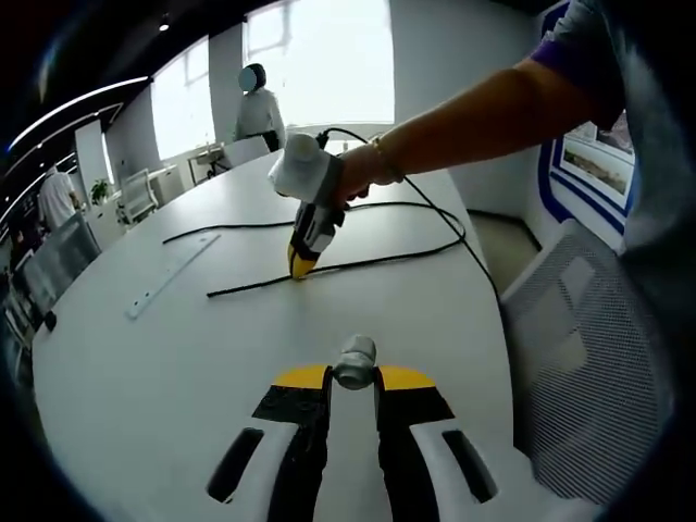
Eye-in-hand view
[request] Check: the surface at (486,179) nearer than 820 millimetres to camera? Yes or no?
[reply] No
[request] Please report the distance between the lens and the surface at (512,295). Give it in mm. Answer in a sentence.
[reply] The camera is separated from the surface at (512,295) by 272 millimetres.
[request] What's the extra depth of the surface at (425,240) beyond the surface at (330,349), in mm? Answer in a sentence.
[reply] From the viewpoint, the surface at (425,240) is farther than the surface at (330,349) by approximately 180 millimetres.
